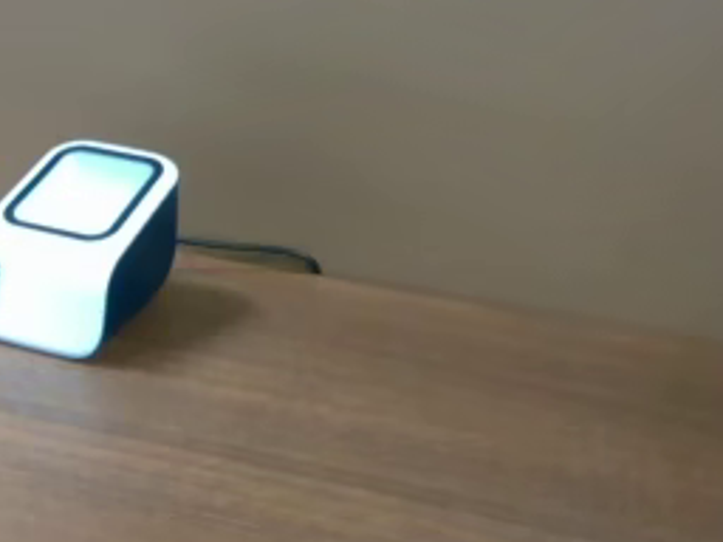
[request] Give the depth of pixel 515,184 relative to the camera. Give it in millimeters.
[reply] roughly 606 millimeters
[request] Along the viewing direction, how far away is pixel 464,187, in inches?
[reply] roughly 24.1 inches
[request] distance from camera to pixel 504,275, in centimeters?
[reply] roughly 63.2 centimeters
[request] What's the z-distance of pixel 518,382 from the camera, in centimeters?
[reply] roughly 53.7 centimeters
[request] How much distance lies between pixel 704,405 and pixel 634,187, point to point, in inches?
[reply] roughly 5.7 inches
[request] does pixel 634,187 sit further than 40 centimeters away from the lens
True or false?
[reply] true
